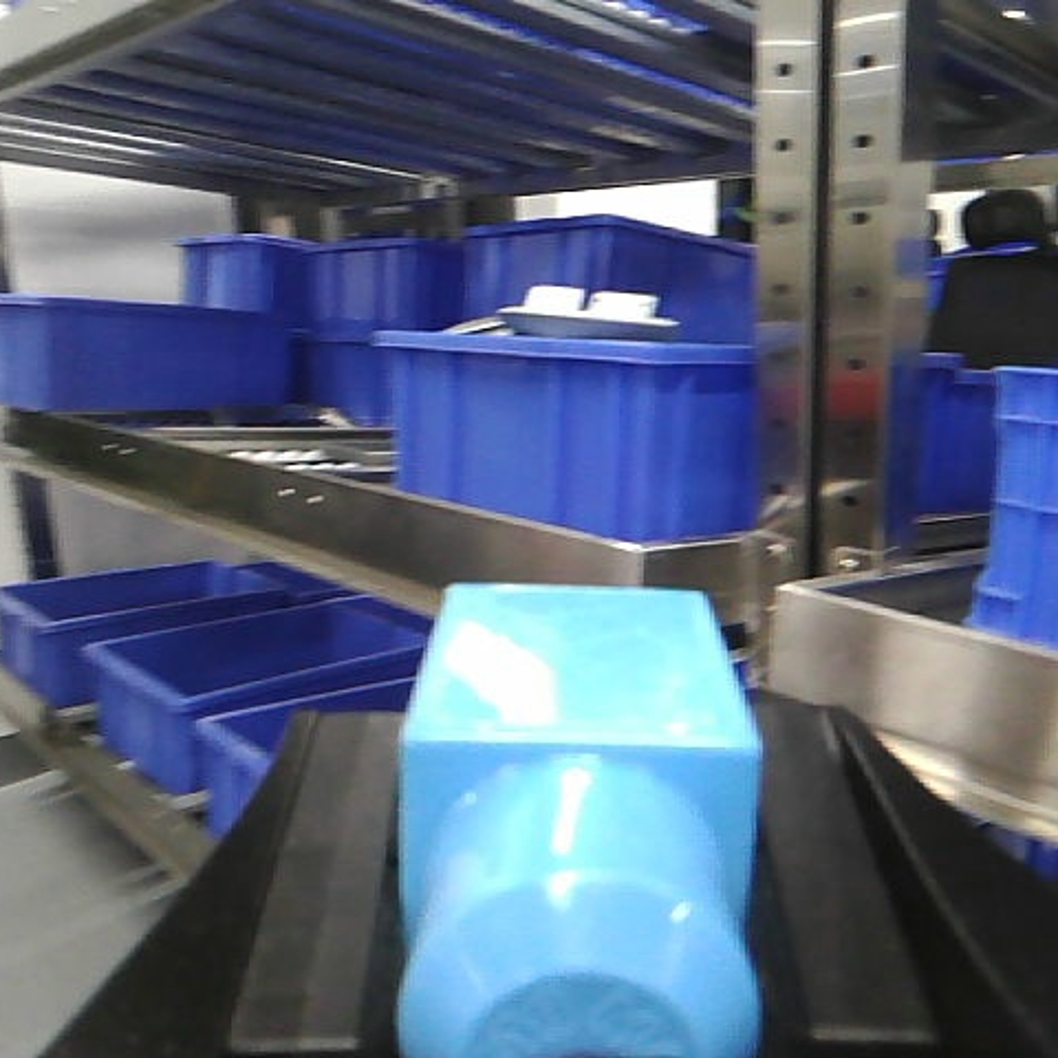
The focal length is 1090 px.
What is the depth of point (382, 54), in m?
1.278
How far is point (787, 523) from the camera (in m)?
0.860
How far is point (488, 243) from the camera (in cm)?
161.7
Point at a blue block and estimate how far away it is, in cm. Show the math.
Pixel: (583, 750)
Edges: (402, 822), (754, 822)
Apparent size = 754 − 402 = 352 px
Physical size ≈ 3.0 cm
Distance = focal length × physical size ÷ apparent size = 1090 × 3.0 ÷ 352 = 9.3 cm
